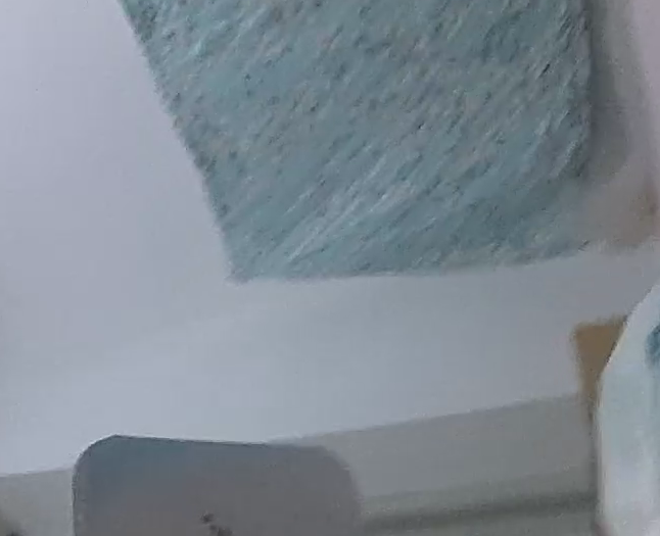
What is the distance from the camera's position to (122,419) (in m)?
2.509

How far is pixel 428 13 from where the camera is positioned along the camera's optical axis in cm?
188.7

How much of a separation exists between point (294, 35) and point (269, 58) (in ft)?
0.336

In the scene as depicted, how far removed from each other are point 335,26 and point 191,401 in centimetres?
129.1

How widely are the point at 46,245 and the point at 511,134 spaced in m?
1.582

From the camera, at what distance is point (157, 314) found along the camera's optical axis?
8.693ft

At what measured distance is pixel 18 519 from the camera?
8.756 feet

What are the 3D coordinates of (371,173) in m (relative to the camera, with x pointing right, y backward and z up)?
(0.121, -2.153, 0.265)

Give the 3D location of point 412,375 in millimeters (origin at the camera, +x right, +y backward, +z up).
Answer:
(256, -2339, -324)

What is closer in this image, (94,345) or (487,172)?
(487,172)

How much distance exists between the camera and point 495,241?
212.7 cm

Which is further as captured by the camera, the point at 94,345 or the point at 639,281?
the point at 94,345

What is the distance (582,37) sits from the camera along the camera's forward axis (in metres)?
1.800

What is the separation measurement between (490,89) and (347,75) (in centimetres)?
37.8

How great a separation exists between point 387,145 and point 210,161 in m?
0.531

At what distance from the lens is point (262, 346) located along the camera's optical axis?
2.541 metres

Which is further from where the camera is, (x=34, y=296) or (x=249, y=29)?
(x=34, y=296)

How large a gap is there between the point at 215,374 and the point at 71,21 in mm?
1229

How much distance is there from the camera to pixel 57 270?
2.595 meters

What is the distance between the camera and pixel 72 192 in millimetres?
2404

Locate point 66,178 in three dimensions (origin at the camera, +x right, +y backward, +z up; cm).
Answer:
(-83.3, -237.4, 30.3)
